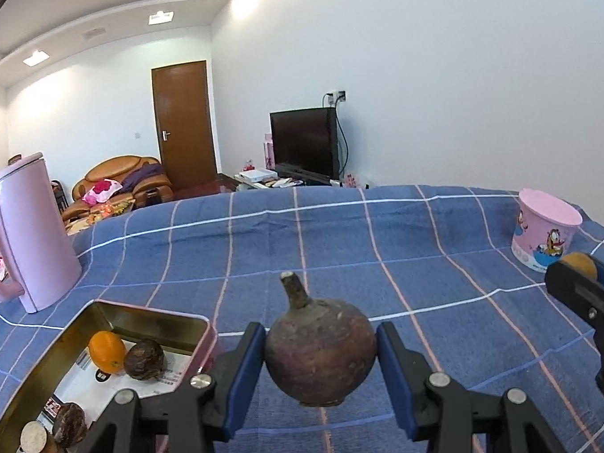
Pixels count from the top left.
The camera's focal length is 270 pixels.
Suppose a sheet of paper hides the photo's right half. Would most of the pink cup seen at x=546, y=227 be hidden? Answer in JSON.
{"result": "yes"}

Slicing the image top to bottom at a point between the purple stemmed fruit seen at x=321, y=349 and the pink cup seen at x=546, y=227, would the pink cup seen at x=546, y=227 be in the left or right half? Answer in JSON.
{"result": "right"}

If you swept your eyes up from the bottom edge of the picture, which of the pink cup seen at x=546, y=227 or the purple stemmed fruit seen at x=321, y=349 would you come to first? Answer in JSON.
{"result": "the purple stemmed fruit"}

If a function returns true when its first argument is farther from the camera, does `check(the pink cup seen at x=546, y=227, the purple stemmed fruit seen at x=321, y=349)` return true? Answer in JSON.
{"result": "yes"}

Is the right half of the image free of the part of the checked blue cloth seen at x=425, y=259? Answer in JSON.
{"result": "no"}

